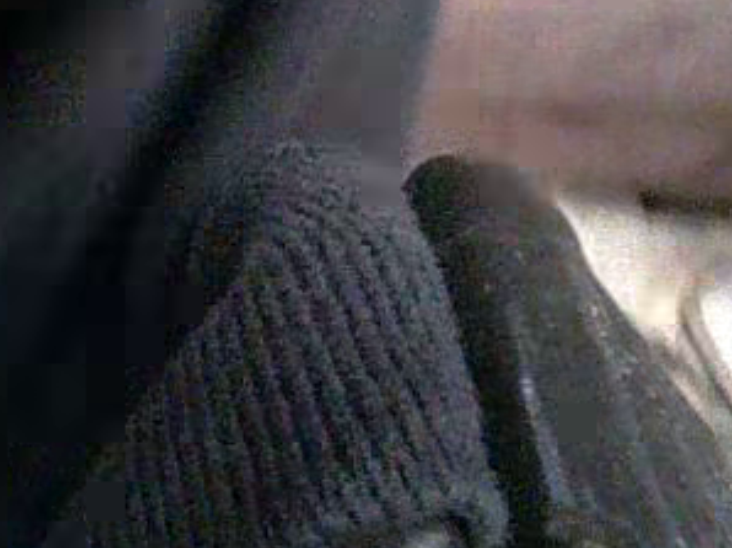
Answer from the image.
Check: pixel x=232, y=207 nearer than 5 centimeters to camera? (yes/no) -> no
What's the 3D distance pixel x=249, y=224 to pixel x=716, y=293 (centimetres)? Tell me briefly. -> Around 94.7 centimeters.
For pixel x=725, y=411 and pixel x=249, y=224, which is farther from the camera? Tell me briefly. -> I'd go with pixel x=725, y=411.
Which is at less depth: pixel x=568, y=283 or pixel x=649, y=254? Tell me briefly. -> Pixel x=568, y=283 sits closer.
